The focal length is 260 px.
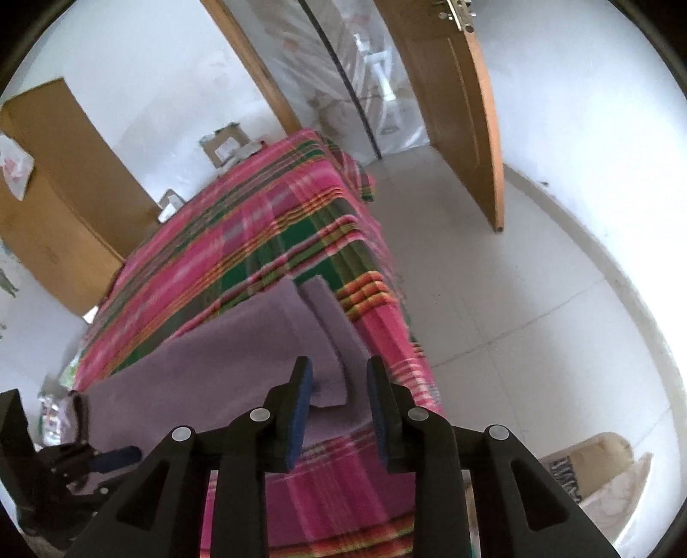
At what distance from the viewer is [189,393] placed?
0.174m

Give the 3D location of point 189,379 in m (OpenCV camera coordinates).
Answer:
(-0.123, 0.068, 0.180)

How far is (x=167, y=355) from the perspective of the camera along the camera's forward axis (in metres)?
0.195

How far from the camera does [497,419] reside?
2.009 feet

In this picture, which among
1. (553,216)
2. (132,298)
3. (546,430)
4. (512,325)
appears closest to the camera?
(132,298)

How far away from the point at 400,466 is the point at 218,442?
2.19 inches

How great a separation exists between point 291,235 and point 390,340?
0.155 m

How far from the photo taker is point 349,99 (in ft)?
4.537

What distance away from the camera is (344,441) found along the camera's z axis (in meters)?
0.121

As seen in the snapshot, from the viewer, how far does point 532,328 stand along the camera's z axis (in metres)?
0.705

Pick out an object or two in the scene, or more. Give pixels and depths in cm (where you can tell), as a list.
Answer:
- wooden door [464,107]: 74.7 cm
- tall wooden wardrobe [56,193]

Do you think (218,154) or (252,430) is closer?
(252,430)

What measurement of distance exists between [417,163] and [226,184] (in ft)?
4.598

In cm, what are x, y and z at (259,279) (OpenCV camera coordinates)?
(-7.4, -1.4, 23.1)

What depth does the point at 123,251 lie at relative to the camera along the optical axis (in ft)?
3.333

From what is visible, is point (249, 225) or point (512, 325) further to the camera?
point (512, 325)

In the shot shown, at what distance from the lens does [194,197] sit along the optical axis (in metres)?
0.587

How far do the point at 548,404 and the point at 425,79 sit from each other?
4.961 ft
